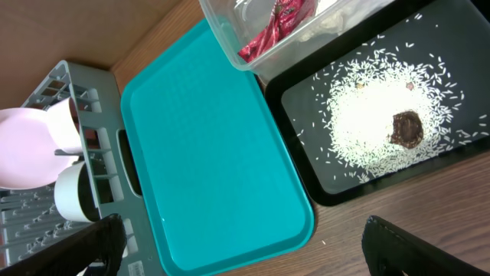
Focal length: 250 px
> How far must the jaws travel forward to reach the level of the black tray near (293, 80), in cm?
29.3 centimeters from the fingertips.
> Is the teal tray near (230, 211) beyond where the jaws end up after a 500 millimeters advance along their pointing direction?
No.
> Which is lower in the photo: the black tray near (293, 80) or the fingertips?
The fingertips are lower in the photo.
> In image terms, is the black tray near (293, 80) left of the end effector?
No.
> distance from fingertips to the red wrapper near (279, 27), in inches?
Approximately 11.5 inches.
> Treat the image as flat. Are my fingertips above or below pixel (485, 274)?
The fingertips appear above pixel (485, 274) in the image.
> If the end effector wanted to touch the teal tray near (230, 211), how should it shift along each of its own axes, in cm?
Move the gripper 2.1 centimeters left, 21.0 centimeters down and 24.8 centimeters forward.
